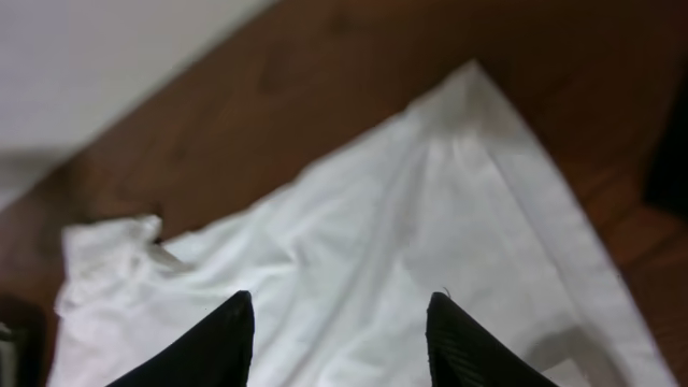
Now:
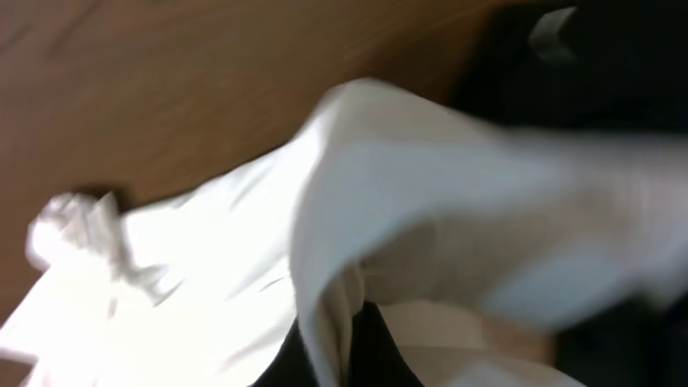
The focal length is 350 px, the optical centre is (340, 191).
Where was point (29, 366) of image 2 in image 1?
out of view
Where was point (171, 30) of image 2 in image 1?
[270, 132]
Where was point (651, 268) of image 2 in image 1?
out of view
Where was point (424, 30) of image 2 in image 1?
[571, 86]
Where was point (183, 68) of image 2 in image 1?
[284, 169]
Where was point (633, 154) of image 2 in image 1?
out of view
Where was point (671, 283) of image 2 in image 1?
out of view
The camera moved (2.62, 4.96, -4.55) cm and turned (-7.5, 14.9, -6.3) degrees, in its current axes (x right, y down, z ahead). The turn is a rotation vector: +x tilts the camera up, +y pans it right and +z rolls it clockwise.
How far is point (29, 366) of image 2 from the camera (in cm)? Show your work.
Same point in image 1: out of view, so can't triangulate
Estimated depth ≈ 35.2 cm
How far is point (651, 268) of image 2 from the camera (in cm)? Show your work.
Same point in image 1: out of view, so can't triangulate
Estimated depth ≈ 23.5 cm
